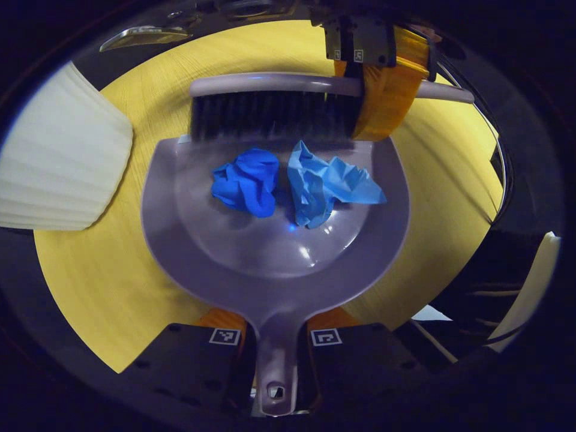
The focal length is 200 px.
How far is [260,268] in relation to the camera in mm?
149

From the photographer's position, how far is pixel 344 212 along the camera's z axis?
159 millimetres

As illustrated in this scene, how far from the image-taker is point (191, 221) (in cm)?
14.9

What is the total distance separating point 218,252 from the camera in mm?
149

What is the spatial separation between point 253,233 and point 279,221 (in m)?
0.023

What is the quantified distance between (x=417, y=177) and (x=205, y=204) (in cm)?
22.7

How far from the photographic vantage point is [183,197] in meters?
0.149

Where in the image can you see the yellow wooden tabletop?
(90,270)

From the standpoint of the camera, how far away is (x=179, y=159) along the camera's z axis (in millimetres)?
148

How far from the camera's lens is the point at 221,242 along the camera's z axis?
0.150 m

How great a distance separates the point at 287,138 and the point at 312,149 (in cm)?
2.4

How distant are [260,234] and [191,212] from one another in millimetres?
63

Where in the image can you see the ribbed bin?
[60, 156]

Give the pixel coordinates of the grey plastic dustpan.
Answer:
(276, 258)

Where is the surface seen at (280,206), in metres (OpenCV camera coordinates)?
(-0.006, -0.008, 0.156)

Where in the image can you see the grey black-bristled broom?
(276,114)

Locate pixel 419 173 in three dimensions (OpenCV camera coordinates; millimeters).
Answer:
(155, -57, 186)

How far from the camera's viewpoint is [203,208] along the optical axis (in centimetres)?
15.1
